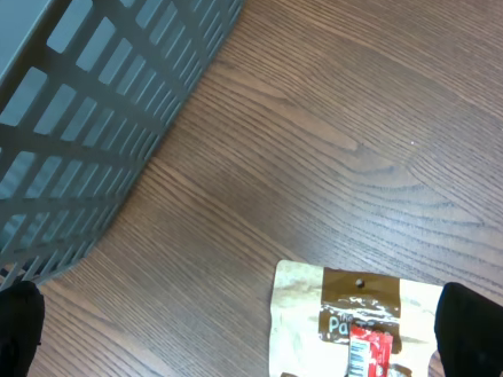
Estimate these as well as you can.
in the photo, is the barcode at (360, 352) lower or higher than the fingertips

Lower.

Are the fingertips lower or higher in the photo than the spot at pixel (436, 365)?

Higher.

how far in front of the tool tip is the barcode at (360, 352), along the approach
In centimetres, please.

14.3 centimetres.

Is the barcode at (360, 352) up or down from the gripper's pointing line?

Down.

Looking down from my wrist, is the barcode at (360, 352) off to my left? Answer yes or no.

No.

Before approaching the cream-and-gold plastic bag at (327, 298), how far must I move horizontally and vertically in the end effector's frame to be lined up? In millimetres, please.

83 millimetres to the right, then 179 millimetres down.

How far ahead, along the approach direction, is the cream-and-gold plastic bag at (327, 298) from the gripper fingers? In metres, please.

0.182 metres.

